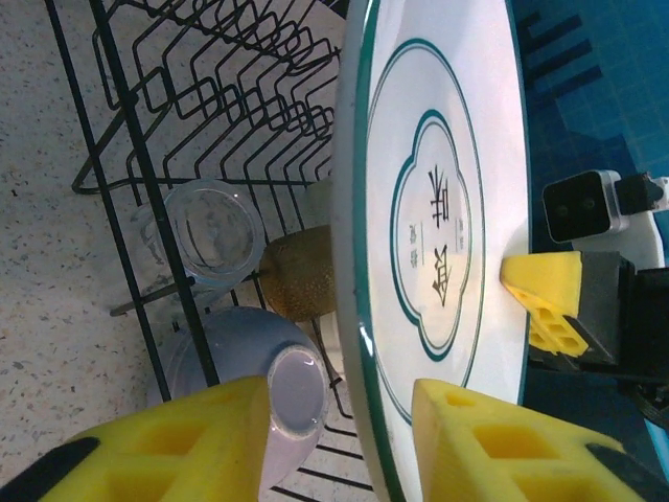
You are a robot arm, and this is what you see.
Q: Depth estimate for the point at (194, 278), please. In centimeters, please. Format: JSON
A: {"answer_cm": 18.8}
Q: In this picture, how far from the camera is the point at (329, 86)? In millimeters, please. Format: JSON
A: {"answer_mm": 560}
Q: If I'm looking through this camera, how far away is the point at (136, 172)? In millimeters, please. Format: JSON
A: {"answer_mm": 291}
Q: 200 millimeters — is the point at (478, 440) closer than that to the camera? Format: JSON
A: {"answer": true}
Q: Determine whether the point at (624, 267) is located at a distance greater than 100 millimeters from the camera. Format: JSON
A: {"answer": true}
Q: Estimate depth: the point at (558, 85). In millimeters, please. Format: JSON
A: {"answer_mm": 619}
